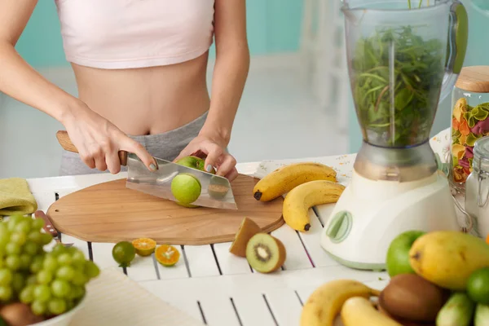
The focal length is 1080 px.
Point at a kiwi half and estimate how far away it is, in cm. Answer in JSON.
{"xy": [265, 253], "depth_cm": 149.8}
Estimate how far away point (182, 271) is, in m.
1.509
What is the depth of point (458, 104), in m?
1.709
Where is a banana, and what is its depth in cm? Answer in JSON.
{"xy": [290, 179], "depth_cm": 172.9}
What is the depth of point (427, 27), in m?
1.417
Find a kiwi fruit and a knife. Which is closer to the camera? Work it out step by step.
Kiwi fruit: at (412, 298), depth ≈ 128.5 cm
Knife: at (164, 178), depth ≈ 171.1 cm
Depths: 128.5 < 171.1
Answer: kiwi fruit
